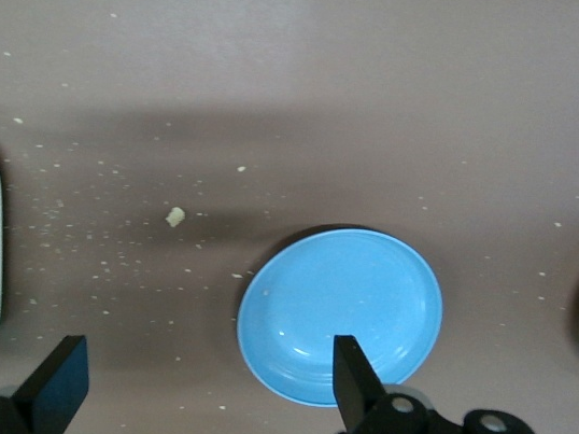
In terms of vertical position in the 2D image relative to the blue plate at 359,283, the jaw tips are further down.
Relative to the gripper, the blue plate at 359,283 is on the right.
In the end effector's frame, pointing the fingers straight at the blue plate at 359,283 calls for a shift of 12.9 cm right and 5.4 cm down.
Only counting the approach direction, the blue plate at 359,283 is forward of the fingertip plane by 24.1 cm.
